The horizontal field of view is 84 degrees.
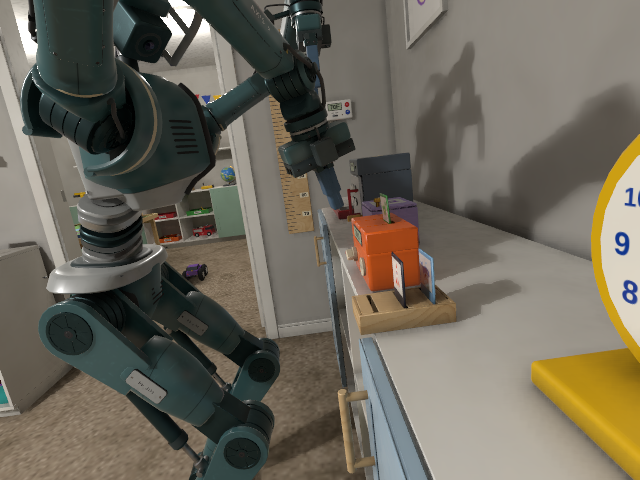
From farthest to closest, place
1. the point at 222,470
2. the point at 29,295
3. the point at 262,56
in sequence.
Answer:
the point at 29,295 > the point at 222,470 > the point at 262,56

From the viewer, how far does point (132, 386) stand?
667 mm

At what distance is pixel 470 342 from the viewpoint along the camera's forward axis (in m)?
0.423

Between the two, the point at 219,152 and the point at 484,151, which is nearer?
the point at 484,151

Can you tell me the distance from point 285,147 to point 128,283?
0.434m

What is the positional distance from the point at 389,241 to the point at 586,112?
0.411 meters

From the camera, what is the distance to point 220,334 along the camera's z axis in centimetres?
95.1

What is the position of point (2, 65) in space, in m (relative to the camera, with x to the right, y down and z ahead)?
(-1.497, -0.823, 1.669)

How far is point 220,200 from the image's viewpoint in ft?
16.007

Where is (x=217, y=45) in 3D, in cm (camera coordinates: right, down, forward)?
(-49.5, -93.9, 170.9)

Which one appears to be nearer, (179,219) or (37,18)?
(37,18)

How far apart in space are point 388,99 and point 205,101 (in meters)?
4.065

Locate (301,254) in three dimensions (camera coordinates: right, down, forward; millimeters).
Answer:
(-102, 80, 1956)

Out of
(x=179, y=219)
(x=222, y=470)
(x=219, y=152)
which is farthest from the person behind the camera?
(x=219, y=152)

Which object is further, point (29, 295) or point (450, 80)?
point (29, 295)

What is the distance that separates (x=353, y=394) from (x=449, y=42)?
3.579 ft

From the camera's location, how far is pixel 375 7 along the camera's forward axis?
170.7 centimetres

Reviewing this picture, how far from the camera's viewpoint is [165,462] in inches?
49.44

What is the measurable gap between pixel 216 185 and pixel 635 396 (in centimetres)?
549.3

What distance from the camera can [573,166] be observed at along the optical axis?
65.7 centimetres

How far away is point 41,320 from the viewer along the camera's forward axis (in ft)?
2.117

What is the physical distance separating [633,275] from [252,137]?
172.7cm

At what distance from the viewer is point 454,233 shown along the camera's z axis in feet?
3.063
